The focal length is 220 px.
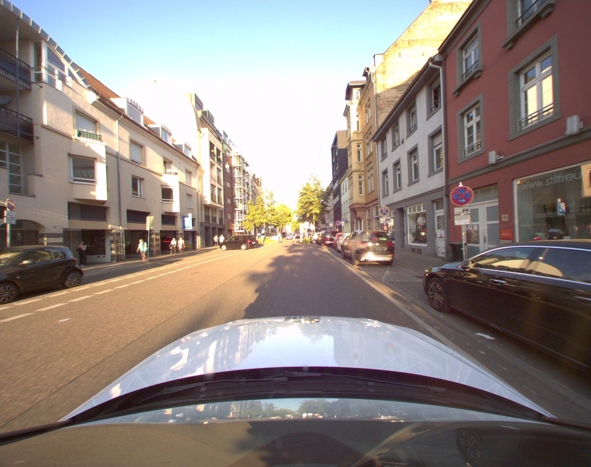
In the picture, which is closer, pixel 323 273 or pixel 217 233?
pixel 323 273

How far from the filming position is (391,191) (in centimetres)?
1724

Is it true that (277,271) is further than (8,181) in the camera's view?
No

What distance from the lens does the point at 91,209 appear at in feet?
51.0

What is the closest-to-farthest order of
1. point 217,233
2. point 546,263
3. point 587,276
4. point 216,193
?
point 587,276 → point 546,263 → point 216,193 → point 217,233

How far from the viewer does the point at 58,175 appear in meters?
11.9

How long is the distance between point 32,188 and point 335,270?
15.2 m

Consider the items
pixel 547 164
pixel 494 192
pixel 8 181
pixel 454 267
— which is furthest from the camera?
pixel 8 181

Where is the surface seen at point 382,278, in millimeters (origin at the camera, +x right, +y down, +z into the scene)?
(2826, 1542, 7535)

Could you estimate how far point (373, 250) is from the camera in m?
9.82

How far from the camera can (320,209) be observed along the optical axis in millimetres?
34483

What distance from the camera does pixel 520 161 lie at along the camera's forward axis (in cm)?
690

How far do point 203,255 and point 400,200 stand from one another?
54.3 ft

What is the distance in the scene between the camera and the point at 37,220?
10899mm

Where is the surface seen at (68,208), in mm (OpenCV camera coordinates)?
(-12931, -1301, 12355)

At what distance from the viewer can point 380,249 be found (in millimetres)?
9718

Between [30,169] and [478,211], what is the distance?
21.7 m

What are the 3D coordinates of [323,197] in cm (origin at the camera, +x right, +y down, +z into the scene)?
(371, -536, 3477)

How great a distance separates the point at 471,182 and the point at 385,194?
391 inches

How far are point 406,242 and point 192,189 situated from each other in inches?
935

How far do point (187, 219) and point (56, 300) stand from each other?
18.3 m

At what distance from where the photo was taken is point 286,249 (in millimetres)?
21870

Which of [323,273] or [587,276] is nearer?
[587,276]
